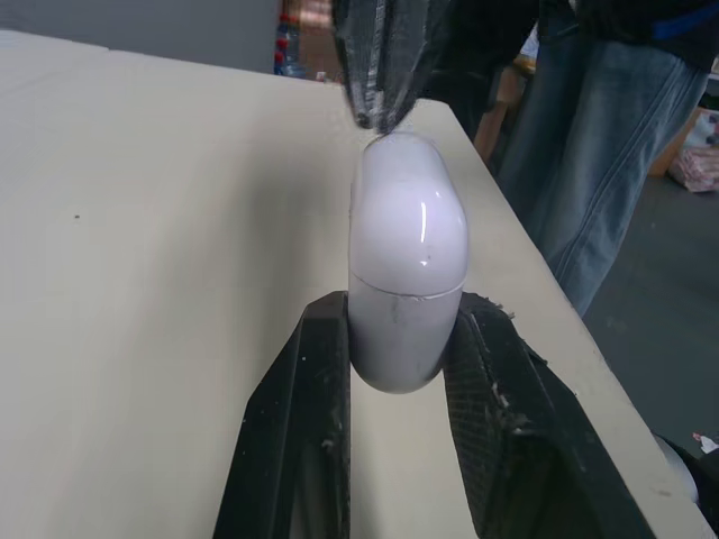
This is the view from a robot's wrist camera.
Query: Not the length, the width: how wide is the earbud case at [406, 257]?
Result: 0.019 m
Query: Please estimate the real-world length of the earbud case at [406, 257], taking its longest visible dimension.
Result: 0.049 m
